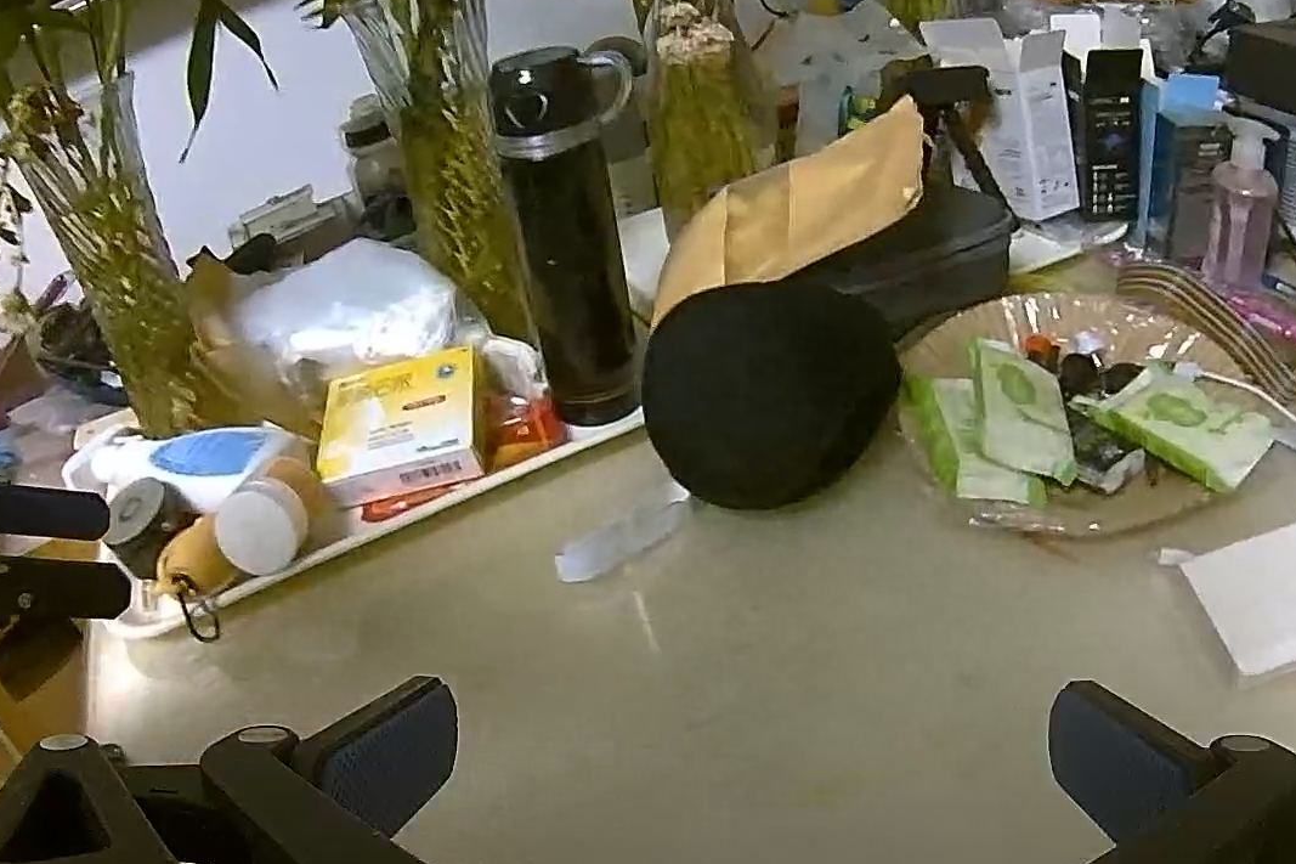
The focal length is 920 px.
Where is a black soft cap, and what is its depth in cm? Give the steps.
Location: (771, 383)
Opposite edges: (645, 411), (899, 377)
Size in the image = sqrt((899 - 645)**2 + (411 - 377)**2) = 256 px
True size ~ 14.0 cm
Distance = focal length * true size / size in the image = 920 * 14.0 / 256 = 50.3 cm
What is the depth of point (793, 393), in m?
0.47
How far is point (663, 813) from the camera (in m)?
0.37
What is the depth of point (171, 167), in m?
0.91
